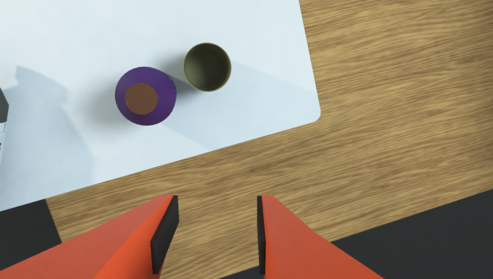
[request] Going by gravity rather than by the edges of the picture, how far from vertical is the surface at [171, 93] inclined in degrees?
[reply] 33
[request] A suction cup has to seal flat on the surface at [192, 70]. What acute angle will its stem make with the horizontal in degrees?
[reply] 90
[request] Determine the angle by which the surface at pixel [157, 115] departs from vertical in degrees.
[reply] 33
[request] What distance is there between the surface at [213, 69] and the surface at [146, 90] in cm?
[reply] 16
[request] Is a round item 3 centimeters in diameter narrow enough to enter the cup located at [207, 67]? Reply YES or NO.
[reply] YES
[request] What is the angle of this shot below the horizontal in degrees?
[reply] 75
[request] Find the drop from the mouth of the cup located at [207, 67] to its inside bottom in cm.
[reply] 7
